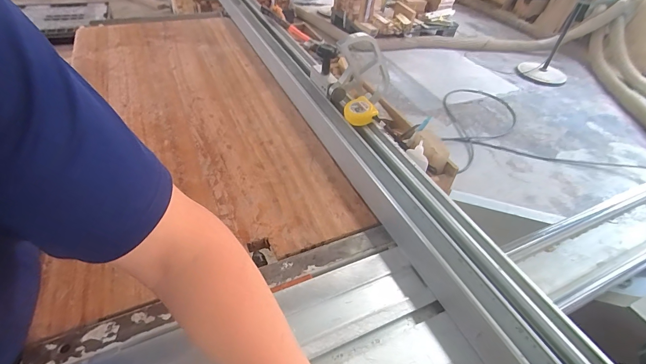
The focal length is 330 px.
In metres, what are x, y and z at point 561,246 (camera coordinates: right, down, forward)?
(0.521, 0.141, 0.718)

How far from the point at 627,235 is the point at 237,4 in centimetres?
135.0

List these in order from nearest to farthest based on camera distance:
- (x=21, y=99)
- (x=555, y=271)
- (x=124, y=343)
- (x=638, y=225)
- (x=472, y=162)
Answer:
(x=21, y=99) → (x=124, y=343) → (x=555, y=271) → (x=638, y=225) → (x=472, y=162)

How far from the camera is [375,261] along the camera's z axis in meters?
0.515

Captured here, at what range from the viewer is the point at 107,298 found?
17.44 inches

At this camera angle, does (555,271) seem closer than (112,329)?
No

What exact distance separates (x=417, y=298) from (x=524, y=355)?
142mm

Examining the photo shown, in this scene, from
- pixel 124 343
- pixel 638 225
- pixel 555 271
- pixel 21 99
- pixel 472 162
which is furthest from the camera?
pixel 472 162

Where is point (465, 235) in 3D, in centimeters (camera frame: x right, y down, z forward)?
(20.4, 7.6, 47.1)

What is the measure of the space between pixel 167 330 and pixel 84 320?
11.0 centimetres

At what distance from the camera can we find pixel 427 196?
530mm

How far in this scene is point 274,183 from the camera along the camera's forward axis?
0.623m

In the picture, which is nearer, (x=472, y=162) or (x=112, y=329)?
(x=112, y=329)

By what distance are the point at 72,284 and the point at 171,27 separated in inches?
42.02

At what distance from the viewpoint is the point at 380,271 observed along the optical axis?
503mm

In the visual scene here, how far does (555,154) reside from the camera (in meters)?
2.262

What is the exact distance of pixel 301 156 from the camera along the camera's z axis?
0.688m

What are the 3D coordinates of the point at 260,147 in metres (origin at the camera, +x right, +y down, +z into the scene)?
(-0.134, -0.074, 0.703)

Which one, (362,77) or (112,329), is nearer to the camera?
(112,329)

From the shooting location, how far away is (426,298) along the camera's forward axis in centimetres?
47.9

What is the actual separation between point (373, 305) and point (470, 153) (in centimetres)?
203.7

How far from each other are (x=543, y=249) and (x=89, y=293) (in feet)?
2.734

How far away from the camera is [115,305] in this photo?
0.436m
